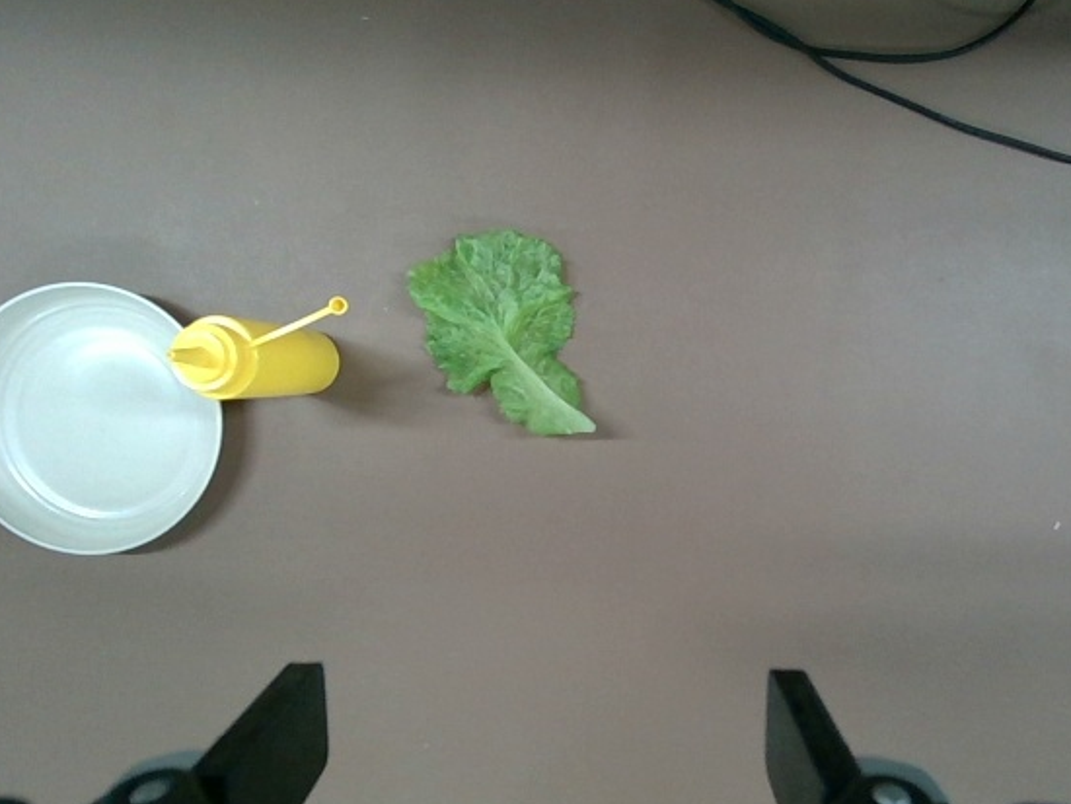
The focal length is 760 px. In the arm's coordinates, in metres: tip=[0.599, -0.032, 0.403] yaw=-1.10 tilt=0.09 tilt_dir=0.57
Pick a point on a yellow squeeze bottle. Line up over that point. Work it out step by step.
Yellow squeeze bottle: pixel (232, 359)
Where the gripper would land: (588, 478)
Offset right in the image ~ -0.193 m
Offset up in the image ~ 0.086 m
Image right, in the arm's axes = (cos(yaw), sin(yaw)) = (cos(-1.10), sin(-1.10)) = (0.454, -0.891)
Image up, in the arm's axes = (-sin(yaw), cos(yaw)) = (0.891, 0.454)
Move = offset right * image right + offset up * image up = -0.193 * (0.454, -0.891) + 0.086 * (0.891, 0.454) = (-0.011, 0.211) m
Target = tip + move = (0.599, -0.032) + (-0.011, 0.211) = (0.588, 0.179) m
Distance to move = sqrt((-0.011)**2 + 0.211**2) = 0.211 m
Lined up before the move (within 0.02 m)? 0.211 >= 0.02, so no
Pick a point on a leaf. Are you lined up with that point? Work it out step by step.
Leaf: pixel (491, 296)
Where the gripper would land: (588, 478)
Offset right in the image ~ -0.068 m
Offset up in the image ~ 0.136 m
Image right, in the arm's axes = (cos(yaw), sin(yaw)) = (cos(-1.10), sin(-1.10)) = (0.454, -0.891)
Image up, in the arm's axes = (-sin(yaw), cos(yaw)) = (0.891, 0.454)
Move = offset right * image right + offset up * image up = -0.068 * (0.454, -0.891) + 0.136 * (0.891, 0.454) = (0.090, 0.122) m
Target = tip + move = (0.599, -0.032) + (0.090, 0.122) = (0.689, 0.090) m
Distance to move = sqrt(0.090**2 + 0.122**2) = 0.152 m
Lined up (within 0.02 m)? 0.152 >= 0.02, so no
